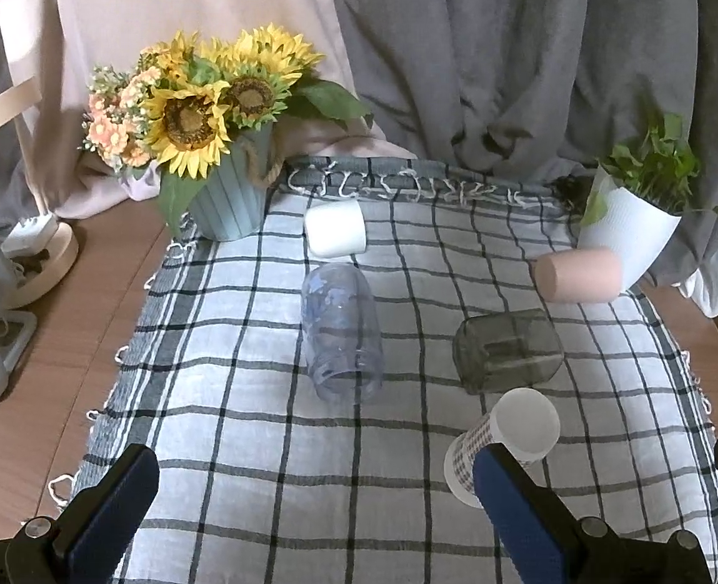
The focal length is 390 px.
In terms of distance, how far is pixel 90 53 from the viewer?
36.4 centimetres

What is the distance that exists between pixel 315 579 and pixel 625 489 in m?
0.31

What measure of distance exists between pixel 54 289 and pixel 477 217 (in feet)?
2.10

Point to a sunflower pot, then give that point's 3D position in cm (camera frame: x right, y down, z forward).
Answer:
[226,188], at (-15.5, -12.7, 43.1)

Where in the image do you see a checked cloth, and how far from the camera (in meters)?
(289, 513), 0.259 meters

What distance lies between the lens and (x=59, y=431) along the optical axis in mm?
282

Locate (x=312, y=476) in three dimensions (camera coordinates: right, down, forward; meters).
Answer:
(-0.035, 0.148, 0.284)

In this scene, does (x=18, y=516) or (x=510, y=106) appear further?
(x=510, y=106)

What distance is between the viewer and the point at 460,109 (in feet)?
1.67

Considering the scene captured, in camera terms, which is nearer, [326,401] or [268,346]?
[326,401]

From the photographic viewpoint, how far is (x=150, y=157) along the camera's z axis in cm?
31.9

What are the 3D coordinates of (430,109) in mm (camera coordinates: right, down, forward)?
(108, -267, 512)

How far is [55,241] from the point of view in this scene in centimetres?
45.2

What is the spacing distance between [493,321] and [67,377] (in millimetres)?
453

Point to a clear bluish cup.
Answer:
(342,332)

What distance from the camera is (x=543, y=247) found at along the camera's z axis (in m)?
0.54

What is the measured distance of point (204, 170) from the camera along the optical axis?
332 mm

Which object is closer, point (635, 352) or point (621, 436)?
point (621, 436)

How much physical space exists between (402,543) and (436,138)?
531 millimetres

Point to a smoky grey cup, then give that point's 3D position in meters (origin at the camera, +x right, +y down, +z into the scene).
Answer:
[507, 351], at (0.137, 0.051, 0.331)

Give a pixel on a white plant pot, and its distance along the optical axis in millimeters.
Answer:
[626, 226], 412 millimeters

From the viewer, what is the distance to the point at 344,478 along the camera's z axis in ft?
0.93

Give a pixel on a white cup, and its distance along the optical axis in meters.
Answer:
(335,229), 0.443 meters
